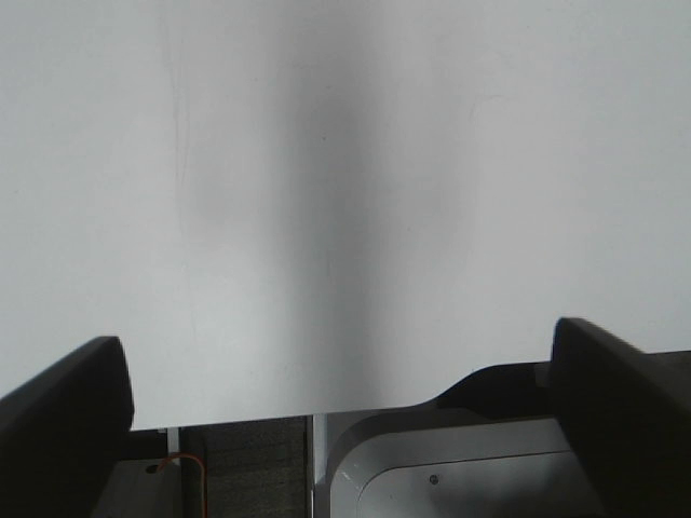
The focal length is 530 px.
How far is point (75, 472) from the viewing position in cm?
9.8

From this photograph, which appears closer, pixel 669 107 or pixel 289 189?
pixel 289 189

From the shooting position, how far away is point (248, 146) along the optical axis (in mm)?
297

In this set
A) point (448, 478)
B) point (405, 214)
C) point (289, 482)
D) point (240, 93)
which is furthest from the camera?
point (289, 482)

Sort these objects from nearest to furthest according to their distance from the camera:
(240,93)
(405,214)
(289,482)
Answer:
(240,93), (405,214), (289,482)

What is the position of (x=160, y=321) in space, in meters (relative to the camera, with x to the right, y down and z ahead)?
(-0.104, 0.049, 0.305)

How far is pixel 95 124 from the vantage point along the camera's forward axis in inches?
11.15

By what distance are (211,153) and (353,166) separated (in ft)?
0.263

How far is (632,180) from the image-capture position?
334 mm

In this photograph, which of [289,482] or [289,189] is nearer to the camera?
[289,189]

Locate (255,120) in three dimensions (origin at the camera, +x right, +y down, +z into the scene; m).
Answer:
(-0.049, -0.064, 0.295)

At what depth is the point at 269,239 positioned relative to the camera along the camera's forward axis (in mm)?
307

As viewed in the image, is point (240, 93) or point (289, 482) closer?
point (240, 93)

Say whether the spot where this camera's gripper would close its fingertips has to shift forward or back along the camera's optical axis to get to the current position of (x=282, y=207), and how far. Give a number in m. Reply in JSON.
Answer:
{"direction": "forward", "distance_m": 0.184}

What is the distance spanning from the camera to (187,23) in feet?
0.924

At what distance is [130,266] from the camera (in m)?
0.298

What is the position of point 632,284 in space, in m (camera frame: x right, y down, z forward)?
(0.186, 0.031, 0.346)

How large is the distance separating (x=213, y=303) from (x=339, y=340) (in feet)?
0.256

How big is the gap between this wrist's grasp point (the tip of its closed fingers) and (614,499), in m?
0.057

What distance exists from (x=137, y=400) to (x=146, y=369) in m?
0.019

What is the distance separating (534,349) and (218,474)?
0.986m

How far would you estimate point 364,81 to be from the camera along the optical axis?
300 mm

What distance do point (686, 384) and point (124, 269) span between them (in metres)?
0.274

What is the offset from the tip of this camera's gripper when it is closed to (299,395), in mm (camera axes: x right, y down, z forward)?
(-27, 65, 203)

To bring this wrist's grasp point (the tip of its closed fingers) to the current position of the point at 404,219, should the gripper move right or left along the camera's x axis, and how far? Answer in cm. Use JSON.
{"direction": "right", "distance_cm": 3.6}

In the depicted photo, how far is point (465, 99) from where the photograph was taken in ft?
1.017

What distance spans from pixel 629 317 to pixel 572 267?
55 mm
